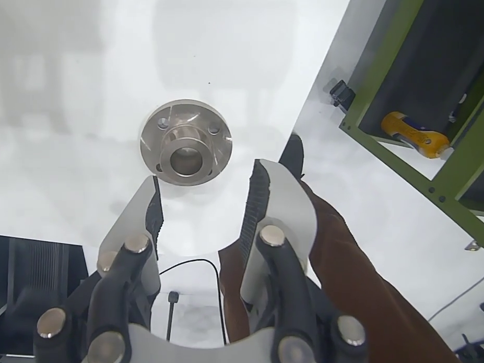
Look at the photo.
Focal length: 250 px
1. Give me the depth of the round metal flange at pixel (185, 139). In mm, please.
The depth is 134 millimetres.
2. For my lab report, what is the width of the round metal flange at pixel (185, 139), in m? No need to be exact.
0.05 metres, roughly.
